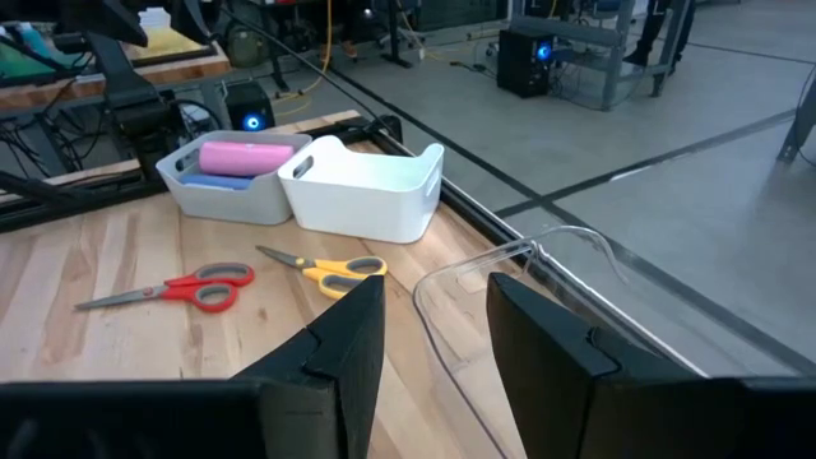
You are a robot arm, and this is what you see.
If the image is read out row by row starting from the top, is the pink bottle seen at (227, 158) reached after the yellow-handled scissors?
No
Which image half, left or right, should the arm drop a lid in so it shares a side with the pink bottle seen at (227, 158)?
Left
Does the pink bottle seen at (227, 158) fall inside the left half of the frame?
Yes
